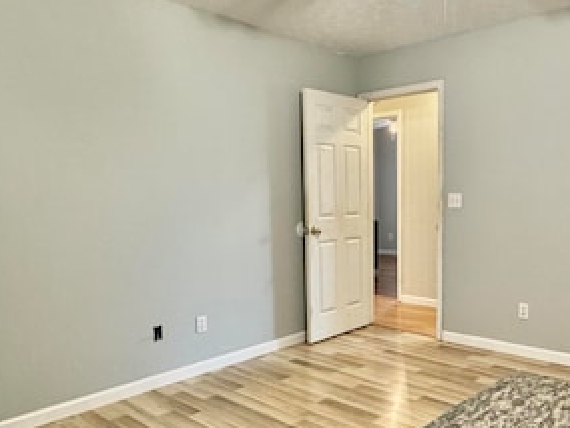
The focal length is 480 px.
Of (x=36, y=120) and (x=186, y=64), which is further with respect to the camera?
(x=186, y=64)

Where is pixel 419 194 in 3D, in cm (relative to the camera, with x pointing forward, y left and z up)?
(531, -159, 22)

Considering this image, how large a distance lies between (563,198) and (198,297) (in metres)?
2.66

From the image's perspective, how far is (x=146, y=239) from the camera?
3.26 meters

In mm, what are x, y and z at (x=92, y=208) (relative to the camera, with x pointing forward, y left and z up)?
(3059, 1074, 22)

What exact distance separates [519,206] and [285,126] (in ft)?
6.34

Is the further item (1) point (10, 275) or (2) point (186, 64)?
(2) point (186, 64)

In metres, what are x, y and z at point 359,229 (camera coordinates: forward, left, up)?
(4.31, -0.73, -0.16)

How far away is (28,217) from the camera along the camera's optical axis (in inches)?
112

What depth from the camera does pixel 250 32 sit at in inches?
146

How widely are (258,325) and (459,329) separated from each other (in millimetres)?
1632

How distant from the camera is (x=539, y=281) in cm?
322

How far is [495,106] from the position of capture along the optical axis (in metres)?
3.44

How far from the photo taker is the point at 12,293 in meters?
2.80

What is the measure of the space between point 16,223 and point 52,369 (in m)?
0.83

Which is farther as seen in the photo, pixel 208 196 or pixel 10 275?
pixel 208 196

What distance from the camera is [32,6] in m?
2.85

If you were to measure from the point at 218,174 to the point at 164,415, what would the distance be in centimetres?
162

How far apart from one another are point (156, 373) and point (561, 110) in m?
3.27

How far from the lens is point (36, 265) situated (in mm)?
2876

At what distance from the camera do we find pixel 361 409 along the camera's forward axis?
2.70 m
